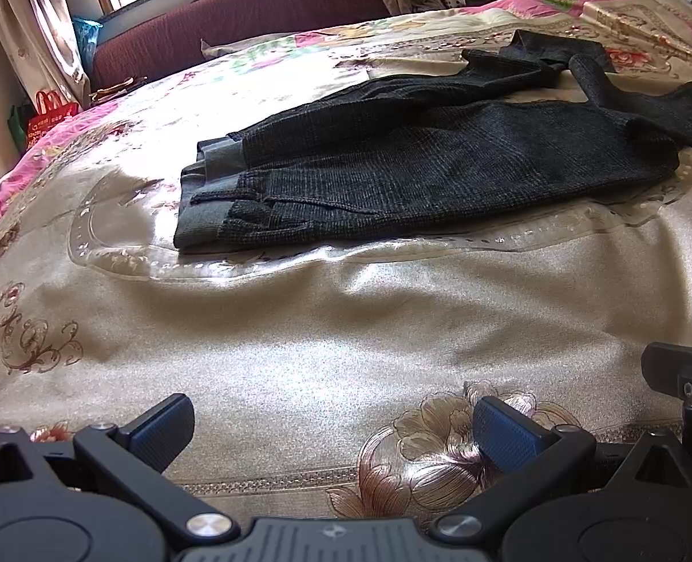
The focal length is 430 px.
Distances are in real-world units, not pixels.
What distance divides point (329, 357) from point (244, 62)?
105.3 cm

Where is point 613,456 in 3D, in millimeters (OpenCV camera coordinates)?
(61, 39, 77)

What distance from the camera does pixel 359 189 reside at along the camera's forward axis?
0.317 meters

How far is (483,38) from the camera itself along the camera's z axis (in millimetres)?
712

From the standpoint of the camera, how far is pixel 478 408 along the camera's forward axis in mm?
133

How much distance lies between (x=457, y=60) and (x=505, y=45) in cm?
13.0

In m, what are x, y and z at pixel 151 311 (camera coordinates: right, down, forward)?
(-0.129, 0.019, 0.264)

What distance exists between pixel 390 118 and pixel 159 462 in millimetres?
384

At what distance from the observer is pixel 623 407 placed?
143mm

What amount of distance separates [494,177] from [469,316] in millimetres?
151

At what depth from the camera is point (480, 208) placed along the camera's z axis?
10.51 inches

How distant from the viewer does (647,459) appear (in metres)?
0.070

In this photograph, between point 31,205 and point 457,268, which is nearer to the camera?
point 457,268

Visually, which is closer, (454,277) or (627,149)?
(454,277)

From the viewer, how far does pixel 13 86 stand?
173.6 centimetres

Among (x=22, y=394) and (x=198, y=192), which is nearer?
(x=22, y=394)

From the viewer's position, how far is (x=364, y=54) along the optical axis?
0.717 metres
